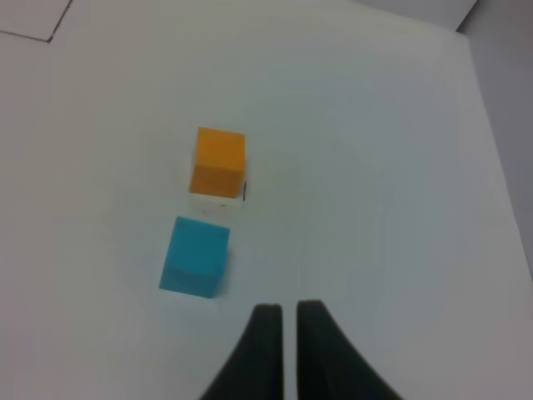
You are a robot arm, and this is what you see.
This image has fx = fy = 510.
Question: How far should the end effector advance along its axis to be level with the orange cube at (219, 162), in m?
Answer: 0.289 m

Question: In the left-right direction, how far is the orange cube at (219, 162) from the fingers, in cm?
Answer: 3.3 cm left

